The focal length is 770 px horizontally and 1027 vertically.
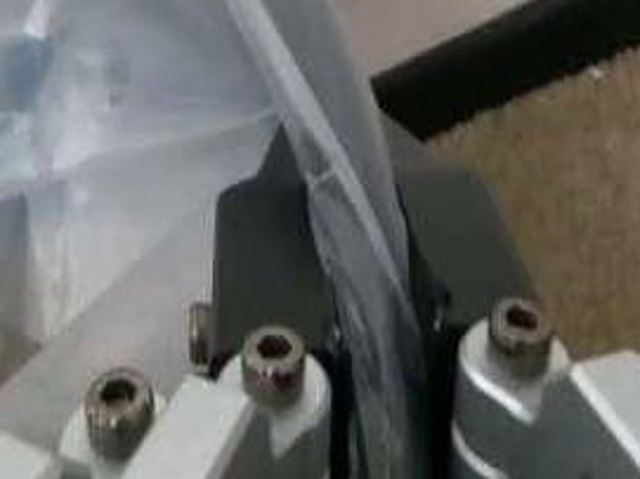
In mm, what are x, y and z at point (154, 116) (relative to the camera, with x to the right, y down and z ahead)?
(-32, -18, 146)

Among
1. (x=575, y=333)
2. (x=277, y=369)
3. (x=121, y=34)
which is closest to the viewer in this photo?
(x=277, y=369)

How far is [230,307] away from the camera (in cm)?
9.6

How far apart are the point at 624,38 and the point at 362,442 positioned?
398mm

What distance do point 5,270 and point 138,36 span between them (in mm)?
56

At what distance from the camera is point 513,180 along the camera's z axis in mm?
467

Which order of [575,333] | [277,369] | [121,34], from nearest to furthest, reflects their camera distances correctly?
[277,369] → [121,34] → [575,333]

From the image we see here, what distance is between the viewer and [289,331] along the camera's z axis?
0.091 metres

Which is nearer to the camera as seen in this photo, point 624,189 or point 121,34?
point 121,34

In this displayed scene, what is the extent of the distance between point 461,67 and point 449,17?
28 millimetres

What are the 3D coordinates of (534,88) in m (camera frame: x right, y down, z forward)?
(0.129, -0.070, 0.475)

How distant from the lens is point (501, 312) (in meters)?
0.094

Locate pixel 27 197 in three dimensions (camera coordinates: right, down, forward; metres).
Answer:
(-0.064, -0.007, 0.161)

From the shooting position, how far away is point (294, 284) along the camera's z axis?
0.331 ft

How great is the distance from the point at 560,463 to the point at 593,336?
1.126ft

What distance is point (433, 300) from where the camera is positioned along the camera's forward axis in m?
0.099

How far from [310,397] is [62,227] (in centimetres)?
8.9

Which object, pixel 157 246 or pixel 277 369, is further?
pixel 157 246

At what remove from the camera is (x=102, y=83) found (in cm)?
14.8

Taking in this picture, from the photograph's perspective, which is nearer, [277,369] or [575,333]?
[277,369]

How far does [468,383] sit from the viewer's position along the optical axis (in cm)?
9.1

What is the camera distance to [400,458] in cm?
10.2

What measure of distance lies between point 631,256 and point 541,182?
61 millimetres
